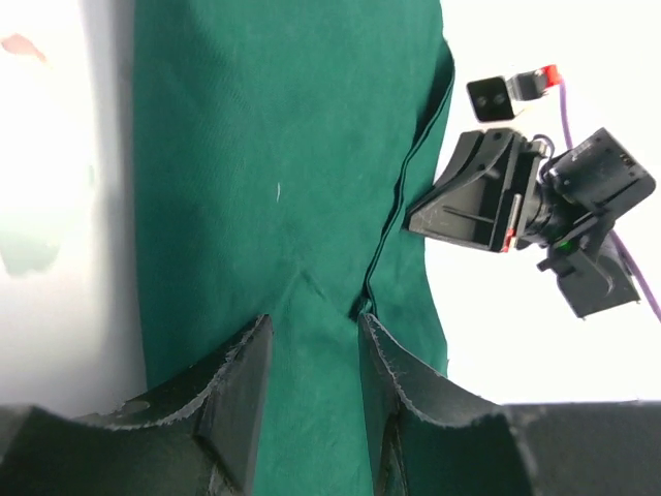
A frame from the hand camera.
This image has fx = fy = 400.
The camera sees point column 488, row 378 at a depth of 86.4 centimetres.
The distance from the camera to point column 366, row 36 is 18.0 centimetres.
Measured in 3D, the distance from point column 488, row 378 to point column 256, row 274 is 85.0 centimetres.
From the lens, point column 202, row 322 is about 11.7 centimetres away.
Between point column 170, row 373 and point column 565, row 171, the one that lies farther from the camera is point column 565, row 171.
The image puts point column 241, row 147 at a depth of 11.8 centimetres.
